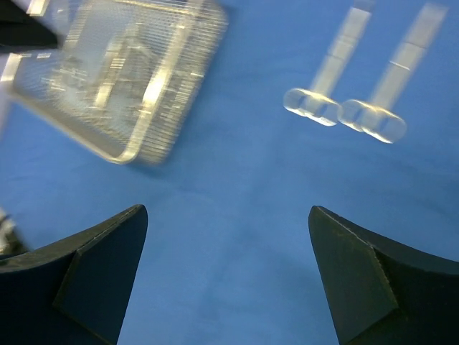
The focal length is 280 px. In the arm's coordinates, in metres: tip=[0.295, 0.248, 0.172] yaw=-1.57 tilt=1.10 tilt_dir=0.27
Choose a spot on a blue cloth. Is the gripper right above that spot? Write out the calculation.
Blue cloth: pixel (228, 272)
Where the gripper would land: (300, 213)
Offset right in the image ≈ -0.084 m
Offset up in the image ≈ -0.066 m
Image right, in the arm's axes = (cos(yaw), sin(yaw)) = (cos(-1.57), sin(-1.57)) = (0.001, -1.000)
Image up, in the arm's axes = (-sin(yaw), cos(yaw)) = (1.000, 0.001)
Move = offset right × image right + offset up × image up = -0.084 × (0.001, -1.000) + (-0.066) × (1.000, 0.001) = (-0.066, 0.084) m
New position = tip + move = (0.295, 0.248) + (-0.066, 0.084) = (0.229, 0.332) m
Length of the move = √((-0.066)² + 0.084²) = 0.107 m
Lined up (within 0.02 m)? 0.107 ≥ 0.02, so no
